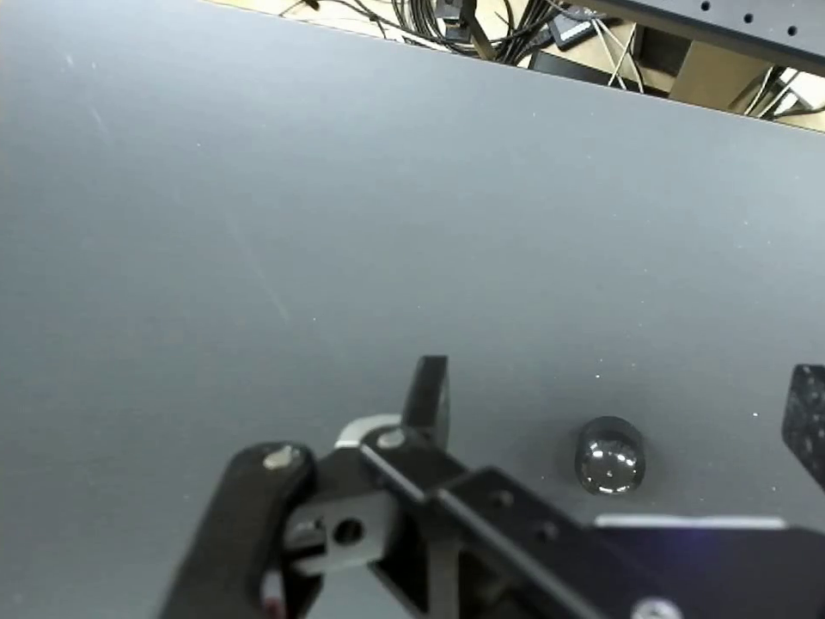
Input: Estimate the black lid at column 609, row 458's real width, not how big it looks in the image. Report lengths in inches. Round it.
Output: 2 in
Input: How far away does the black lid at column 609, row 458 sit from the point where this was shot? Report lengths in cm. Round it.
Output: 46 cm
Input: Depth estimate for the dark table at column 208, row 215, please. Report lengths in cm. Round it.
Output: 53 cm
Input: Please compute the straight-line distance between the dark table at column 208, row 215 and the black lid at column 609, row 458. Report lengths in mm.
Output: 381 mm
